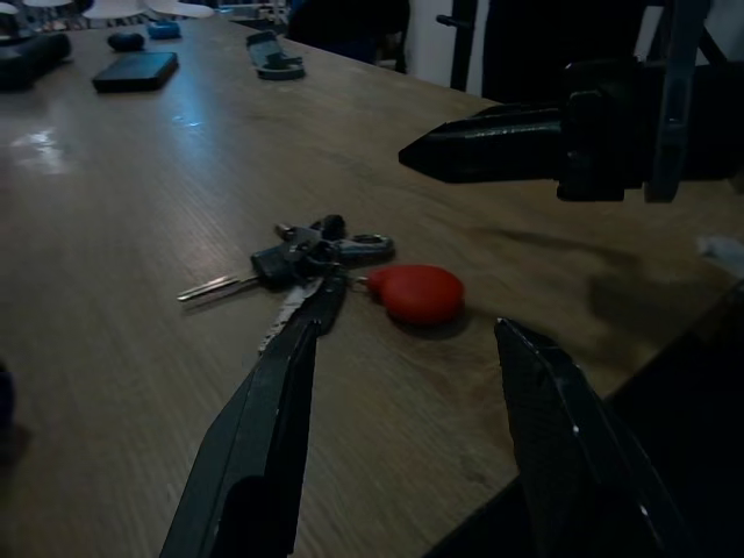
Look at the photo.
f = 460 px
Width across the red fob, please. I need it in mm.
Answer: 43
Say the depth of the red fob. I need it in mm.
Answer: 230
